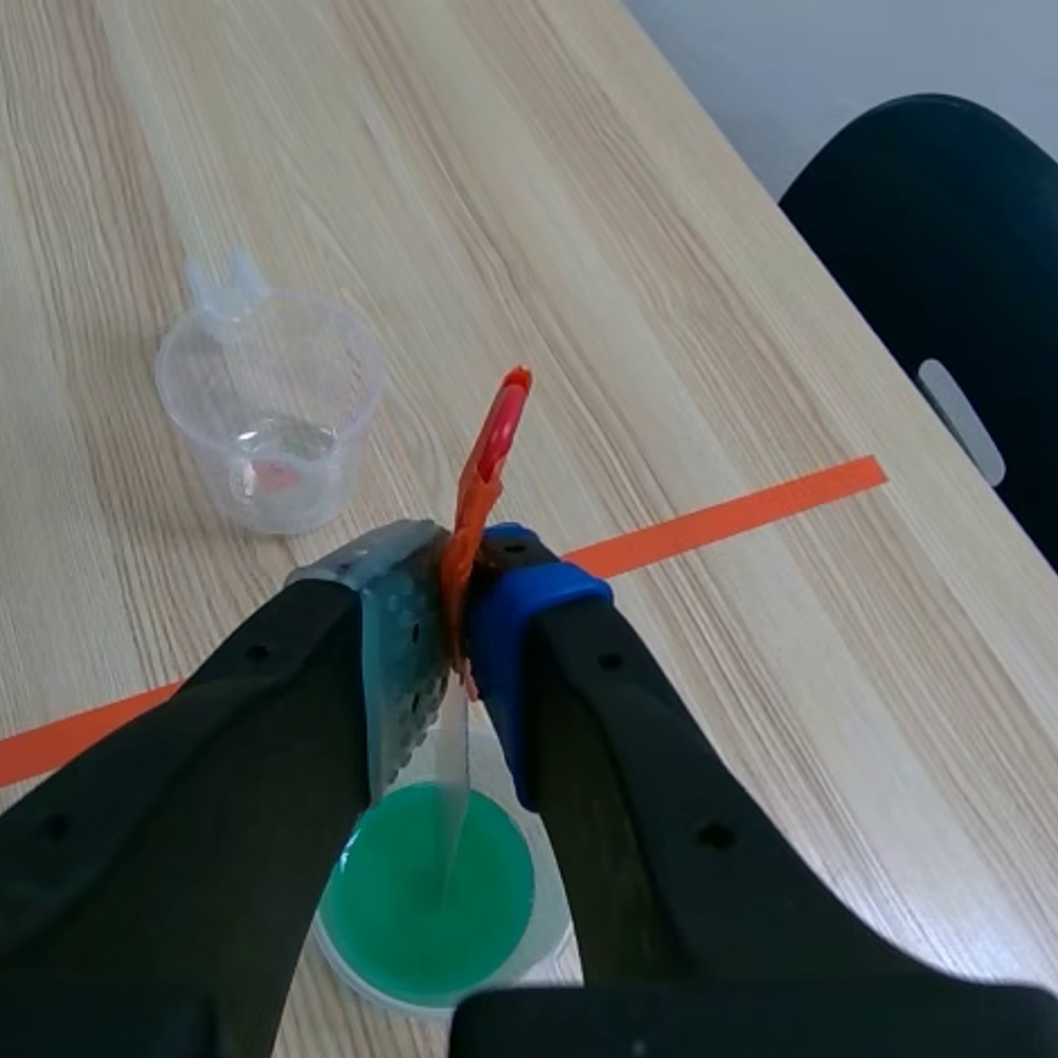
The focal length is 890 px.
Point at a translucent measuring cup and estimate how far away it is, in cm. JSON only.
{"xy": [271, 377], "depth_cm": 46.3}
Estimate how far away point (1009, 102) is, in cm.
84.5
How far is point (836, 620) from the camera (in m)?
0.465
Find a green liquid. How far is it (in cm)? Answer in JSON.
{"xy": [422, 935], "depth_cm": 34.9}
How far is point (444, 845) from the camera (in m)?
0.363
